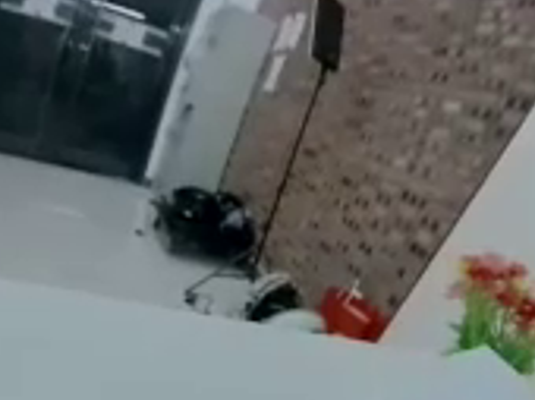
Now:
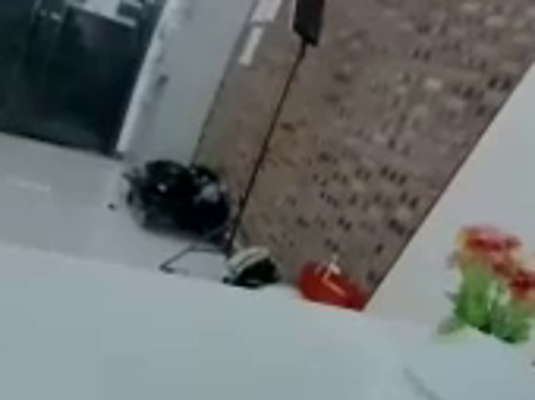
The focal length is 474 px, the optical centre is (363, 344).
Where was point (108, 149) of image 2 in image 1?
[137, 176]
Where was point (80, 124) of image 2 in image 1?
[110, 151]
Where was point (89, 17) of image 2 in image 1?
[116, 47]
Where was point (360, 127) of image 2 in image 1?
[380, 151]
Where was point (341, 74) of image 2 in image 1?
[361, 98]
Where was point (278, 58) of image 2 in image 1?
[299, 84]
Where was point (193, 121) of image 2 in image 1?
[219, 148]
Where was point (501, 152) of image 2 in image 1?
[519, 174]
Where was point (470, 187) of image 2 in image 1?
[488, 210]
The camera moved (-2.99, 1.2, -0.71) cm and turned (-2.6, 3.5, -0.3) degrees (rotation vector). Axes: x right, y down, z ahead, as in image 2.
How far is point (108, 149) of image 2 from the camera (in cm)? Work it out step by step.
Same point in image 1: (137, 176)
Lens distortion: too large to triangulate
Depth by eye ≈ 429.0 cm
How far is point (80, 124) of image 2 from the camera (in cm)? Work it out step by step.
Same point in image 1: (110, 151)
Lens distortion: too large to triangulate
Depth by eye ≈ 401.1 cm
